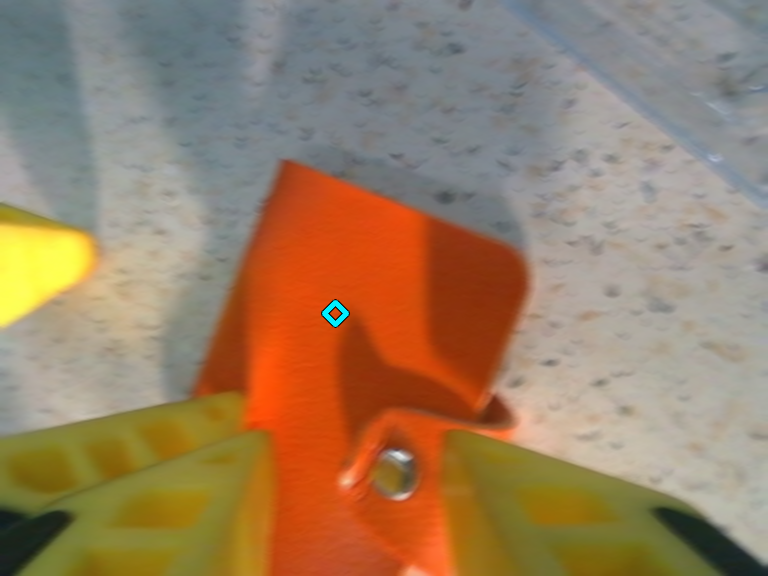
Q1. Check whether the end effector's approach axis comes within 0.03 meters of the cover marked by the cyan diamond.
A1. Yes.

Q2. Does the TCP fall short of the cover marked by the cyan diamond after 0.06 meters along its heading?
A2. No.

